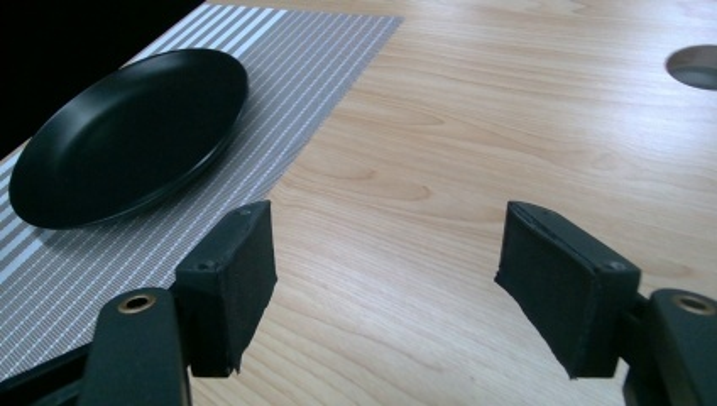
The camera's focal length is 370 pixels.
Range to the surface at x=462, y=180? (in centimeters) Answer in JSON. -> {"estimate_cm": 23.2}
Please tell me the depth of the mat at x=279, y=109 as seen from the camera. (in centimeters) Answer in JSON. -> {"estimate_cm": 31.5}
Compare the surface at x=585, y=197 with the surface at x=301, y=168: which one is closer to the camera? Answer in JSON. -> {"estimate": "surface at x=585, y=197"}
Depth of the surface at x=367, y=159 from the viewer? (in centimeters) Answer in JSON. -> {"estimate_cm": 26.0}
Need depth of the surface at x=487, y=186 from the camera. (in centimeters) Answer in JSON. -> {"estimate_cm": 22.5}
Please tell me the depth of the surface at x=301, y=27 as seen from the camera. (in centimeters) Answer in JSON. -> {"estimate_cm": 38.6}
does the surface at x=663, y=332 sit further than 3 cm away from the lens
Answer in JSON. -> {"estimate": true}
